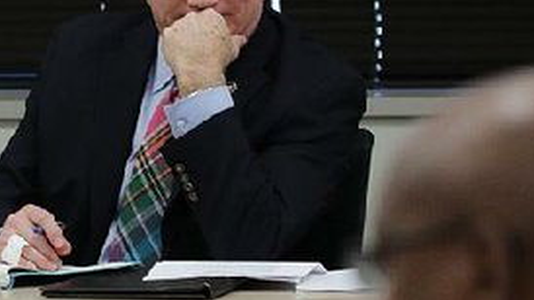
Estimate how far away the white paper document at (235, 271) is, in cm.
718.3
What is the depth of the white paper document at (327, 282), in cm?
708.9
